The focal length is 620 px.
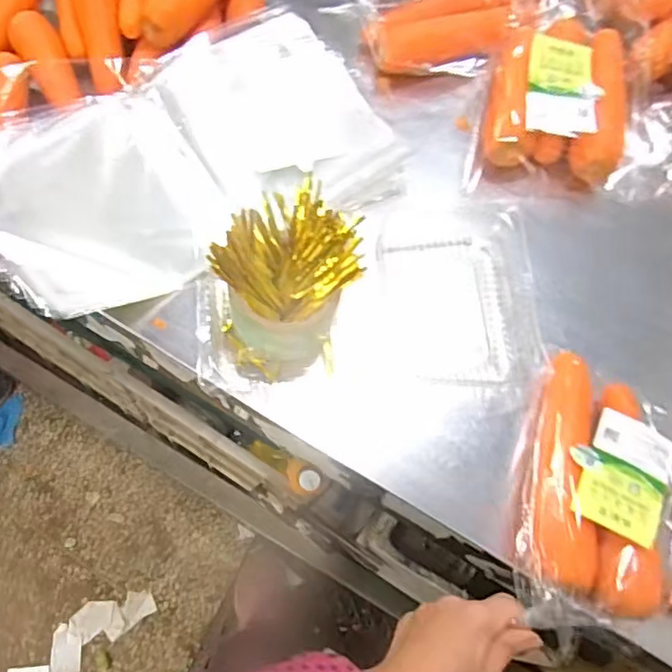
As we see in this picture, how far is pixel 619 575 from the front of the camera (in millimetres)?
471

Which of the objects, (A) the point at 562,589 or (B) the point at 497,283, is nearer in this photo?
(A) the point at 562,589

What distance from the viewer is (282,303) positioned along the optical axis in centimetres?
54.3

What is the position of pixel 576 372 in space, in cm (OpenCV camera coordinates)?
(19.7, 3.5, 55.8)

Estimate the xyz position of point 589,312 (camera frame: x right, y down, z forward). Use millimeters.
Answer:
(224, -16, 612)

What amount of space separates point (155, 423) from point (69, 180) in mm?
738

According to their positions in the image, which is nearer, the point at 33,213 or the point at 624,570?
the point at 624,570

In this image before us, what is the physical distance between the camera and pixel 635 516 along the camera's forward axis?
0.48 meters

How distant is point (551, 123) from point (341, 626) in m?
0.99

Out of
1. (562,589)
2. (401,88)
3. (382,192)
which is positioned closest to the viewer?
(562,589)

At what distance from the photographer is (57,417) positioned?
1342 millimetres

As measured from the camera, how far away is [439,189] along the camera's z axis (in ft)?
2.15

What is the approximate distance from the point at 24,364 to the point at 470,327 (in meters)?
1.11

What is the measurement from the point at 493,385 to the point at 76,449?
1.06 metres

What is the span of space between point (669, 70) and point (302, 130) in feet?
1.23

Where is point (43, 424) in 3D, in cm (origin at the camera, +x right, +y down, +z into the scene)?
(-67.6, 20.2, 133.4)

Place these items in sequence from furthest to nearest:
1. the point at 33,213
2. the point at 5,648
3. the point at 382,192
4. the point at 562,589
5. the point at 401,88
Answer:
the point at 5,648
the point at 401,88
the point at 382,192
the point at 33,213
the point at 562,589

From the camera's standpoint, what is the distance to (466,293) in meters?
0.62

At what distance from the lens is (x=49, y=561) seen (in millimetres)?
1216

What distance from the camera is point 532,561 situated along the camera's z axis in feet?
1.55

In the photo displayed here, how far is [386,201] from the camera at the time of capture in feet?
2.12

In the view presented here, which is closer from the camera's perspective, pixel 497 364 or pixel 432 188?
pixel 497 364

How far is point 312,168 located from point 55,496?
102.6 cm
